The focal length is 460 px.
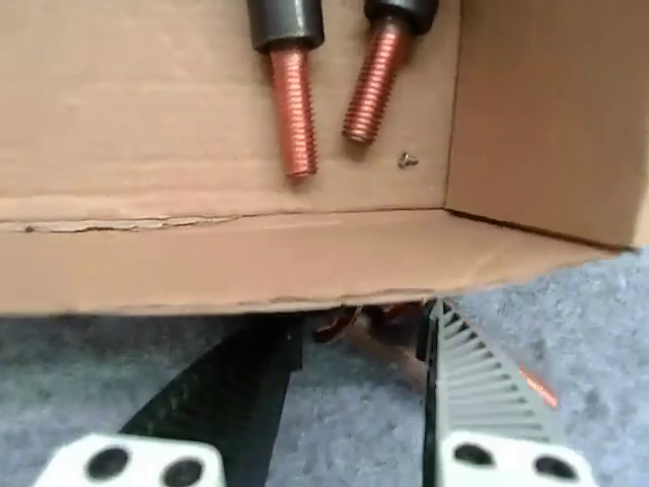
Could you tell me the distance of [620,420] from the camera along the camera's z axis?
0.146 metres

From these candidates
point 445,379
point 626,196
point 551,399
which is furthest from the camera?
point 551,399

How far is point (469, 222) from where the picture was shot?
106 mm

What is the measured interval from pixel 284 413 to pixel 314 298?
0.071 meters

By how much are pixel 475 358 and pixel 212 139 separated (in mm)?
77

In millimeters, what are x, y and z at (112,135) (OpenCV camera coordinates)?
(-46, -23, 105)

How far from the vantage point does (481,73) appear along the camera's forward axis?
10.3 centimetres

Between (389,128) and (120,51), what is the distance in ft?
0.211

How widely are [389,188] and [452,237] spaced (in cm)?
2.9

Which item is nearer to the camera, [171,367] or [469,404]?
[469,404]

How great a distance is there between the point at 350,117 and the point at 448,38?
32 mm

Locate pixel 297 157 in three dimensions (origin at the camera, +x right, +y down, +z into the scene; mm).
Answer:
(-4, -18, 105)

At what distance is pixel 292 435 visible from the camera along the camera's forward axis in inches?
4.96

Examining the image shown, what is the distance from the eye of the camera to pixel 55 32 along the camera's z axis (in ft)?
0.321

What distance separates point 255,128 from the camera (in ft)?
0.360

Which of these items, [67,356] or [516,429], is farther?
[67,356]

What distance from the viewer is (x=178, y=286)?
70 mm

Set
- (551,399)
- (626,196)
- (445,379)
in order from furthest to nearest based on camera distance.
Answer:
1. (551,399)
2. (445,379)
3. (626,196)

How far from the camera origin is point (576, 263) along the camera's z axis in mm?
70

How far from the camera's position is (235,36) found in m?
0.104

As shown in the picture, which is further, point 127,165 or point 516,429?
point 127,165

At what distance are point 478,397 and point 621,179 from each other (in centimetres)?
4.6

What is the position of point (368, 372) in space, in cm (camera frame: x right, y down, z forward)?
(1.4, 3.7, 12.6)
